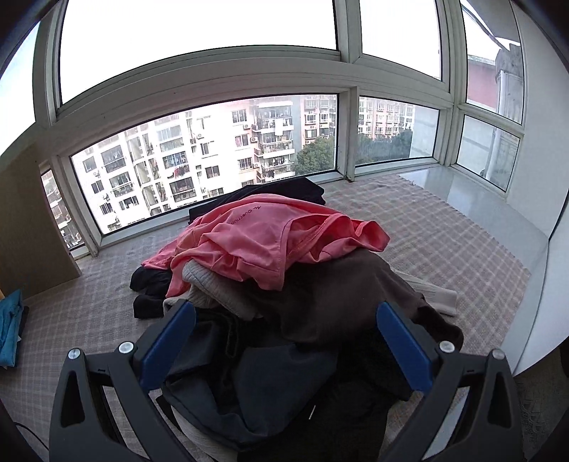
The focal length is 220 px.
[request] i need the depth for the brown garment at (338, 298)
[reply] Approximately 21.5 centimetres
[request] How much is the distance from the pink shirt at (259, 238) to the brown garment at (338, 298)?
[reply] Approximately 10.3 centimetres
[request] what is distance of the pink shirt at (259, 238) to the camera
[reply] Approximately 23.2 centimetres
